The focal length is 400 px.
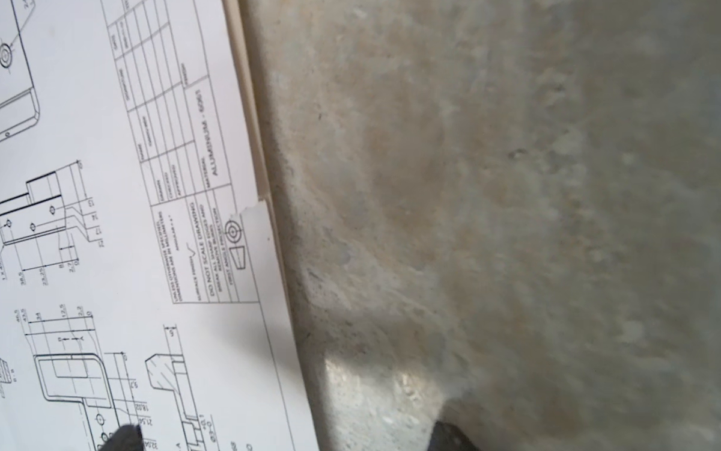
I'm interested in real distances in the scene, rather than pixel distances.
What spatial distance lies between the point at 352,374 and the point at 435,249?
38 millimetres

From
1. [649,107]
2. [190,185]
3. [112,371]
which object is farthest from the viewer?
[112,371]

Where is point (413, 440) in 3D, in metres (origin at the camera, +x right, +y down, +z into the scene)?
(0.012, 0.049, 0.104)

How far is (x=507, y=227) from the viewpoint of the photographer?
88 mm

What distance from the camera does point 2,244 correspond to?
0.16m

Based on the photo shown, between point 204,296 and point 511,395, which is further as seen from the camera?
point 204,296

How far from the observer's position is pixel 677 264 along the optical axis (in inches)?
3.15

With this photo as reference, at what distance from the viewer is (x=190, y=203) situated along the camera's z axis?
0.379 ft

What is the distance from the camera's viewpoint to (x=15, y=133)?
14.1 centimetres

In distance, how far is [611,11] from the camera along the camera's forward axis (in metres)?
0.08

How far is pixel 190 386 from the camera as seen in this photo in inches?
5.07

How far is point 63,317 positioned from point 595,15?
0.19m

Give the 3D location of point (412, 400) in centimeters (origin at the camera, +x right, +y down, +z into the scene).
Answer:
(1.1, 3.9, 10.2)

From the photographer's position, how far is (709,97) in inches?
2.93

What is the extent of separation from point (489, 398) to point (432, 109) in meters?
0.06

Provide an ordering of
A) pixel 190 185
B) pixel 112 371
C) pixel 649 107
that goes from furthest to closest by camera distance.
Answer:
1. pixel 112 371
2. pixel 190 185
3. pixel 649 107

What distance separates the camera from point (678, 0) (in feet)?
0.24

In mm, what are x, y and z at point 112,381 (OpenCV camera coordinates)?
(-97, 57, 146)

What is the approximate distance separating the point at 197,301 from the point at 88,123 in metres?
0.07

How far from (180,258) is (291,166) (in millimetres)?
50

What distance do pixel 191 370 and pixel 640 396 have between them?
11.5cm

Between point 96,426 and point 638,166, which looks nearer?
point 638,166

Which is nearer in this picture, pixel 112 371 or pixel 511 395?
pixel 511 395
